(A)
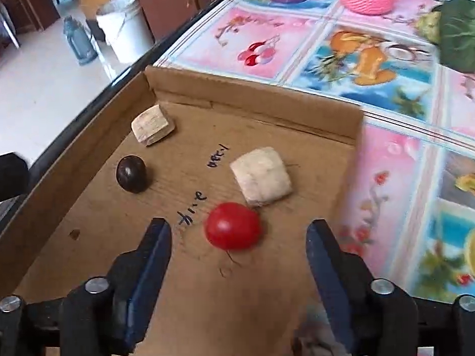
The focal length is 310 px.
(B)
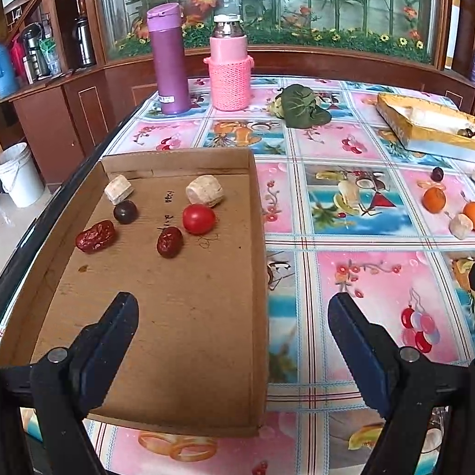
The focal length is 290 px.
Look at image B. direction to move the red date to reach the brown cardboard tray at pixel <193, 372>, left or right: right
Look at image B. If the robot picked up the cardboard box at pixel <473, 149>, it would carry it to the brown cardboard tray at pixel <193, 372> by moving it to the left in the frame.
